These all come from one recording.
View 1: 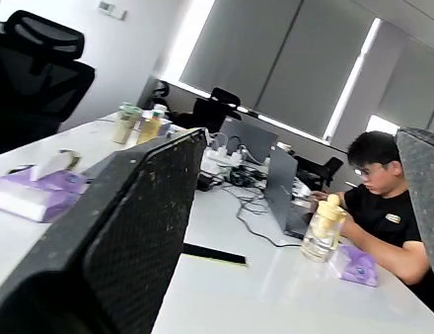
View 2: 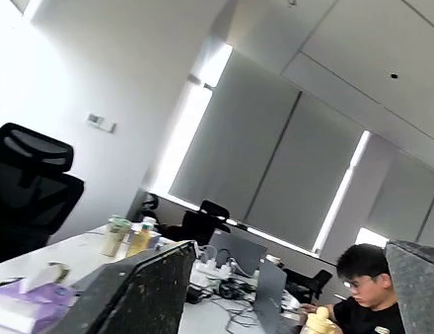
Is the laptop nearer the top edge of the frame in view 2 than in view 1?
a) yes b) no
b
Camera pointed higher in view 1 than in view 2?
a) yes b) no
b
